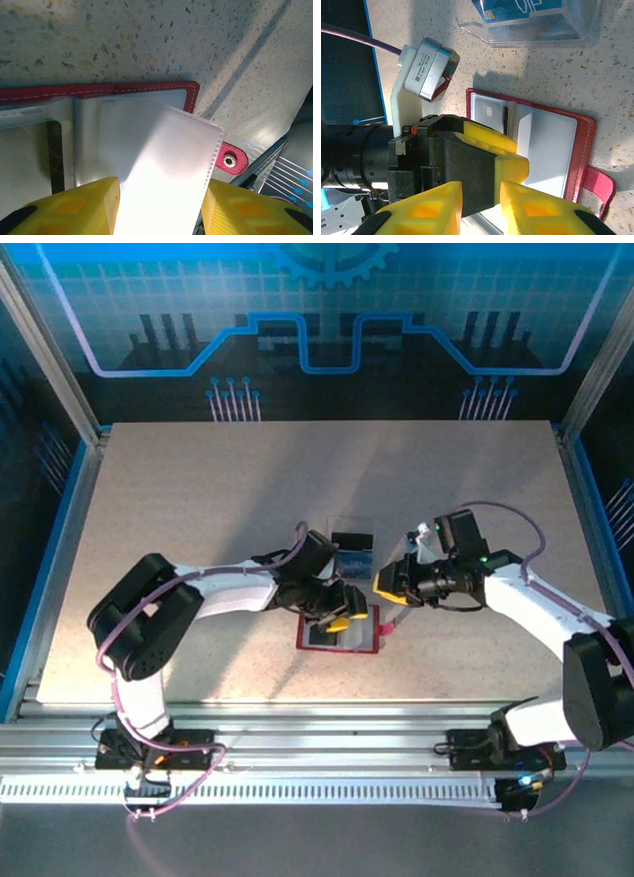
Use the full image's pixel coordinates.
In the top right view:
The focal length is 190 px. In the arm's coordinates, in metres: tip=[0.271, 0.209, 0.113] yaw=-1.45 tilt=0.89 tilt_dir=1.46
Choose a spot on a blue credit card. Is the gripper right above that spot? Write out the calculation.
Blue credit card: pixel (521, 10)
Where the gripper would land: (573, 140)
Offset right in the picture ≈ -0.041 m
Offset up in the picture ≈ 0.098 m
Picture right, in the arm's axes = (cos(yaw), sin(yaw)) = (cos(-1.45), sin(-1.45)) = (0.121, -0.993)
Picture up, in the arm's axes = (-sin(yaw), cos(yaw)) = (0.993, 0.121)
Move = offset right × picture right + offset up × picture up = -0.041 × (0.121, -0.993) + 0.098 × (0.993, 0.121) = (0.092, 0.053) m
Target = tip + move = (0.271, 0.209) + (0.092, 0.053) = (0.363, 0.262) m
Distance to move = √(0.092² + 0.053²) = 0.106 m
Lined up (within 0.02 m)? 0.106 ≥ 0.02, so no
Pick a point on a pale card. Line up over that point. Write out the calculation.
Pale card: pixel (488, 114)
Where the gripper would land: (573, 140)
Offset right in the picture ≈ -0.099 m
Offset up in the picture ≈ 0.004 m
Picture right, in the arm's axes = (cos(yaw), sin(yaw)) = (cos(-1.45), sin(-1.45)) = (0.121, -0.993)
Picture up, in the arm's axes = (-sin(yaw), cos(yaw)) = (0.993, 0.121)
Move = offset right × picture right + offset up × picture up = -0.099 × (0.121, -0.993) + 0.004 × (0.993, 0.121) = (-0.008, 0.099) m
Target = tip + move = (0.271, 0.209) + (-0.008, 0.099) = (0.263, 0.308) m
Distance to move = √((-0.008)² + 0.099²) = 0.099 m
Lined up already (within 0.02 m)? 0.099 ≥ 0.02, so no
